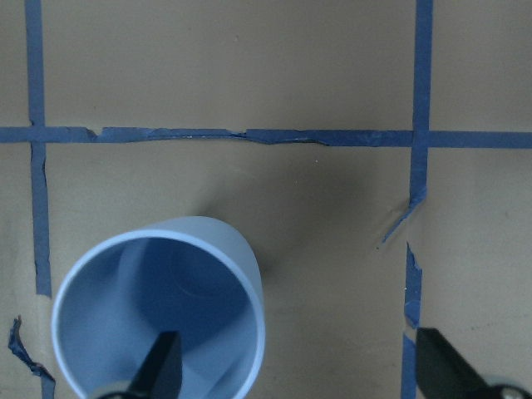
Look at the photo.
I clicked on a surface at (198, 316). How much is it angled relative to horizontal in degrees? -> 77 degrees
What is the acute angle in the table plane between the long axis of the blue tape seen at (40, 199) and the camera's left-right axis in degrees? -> 89 degrees
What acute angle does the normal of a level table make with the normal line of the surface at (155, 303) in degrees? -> 80 degrees
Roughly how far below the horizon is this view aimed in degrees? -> 84 degrees
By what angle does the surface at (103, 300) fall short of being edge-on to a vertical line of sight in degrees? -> 0 degrees
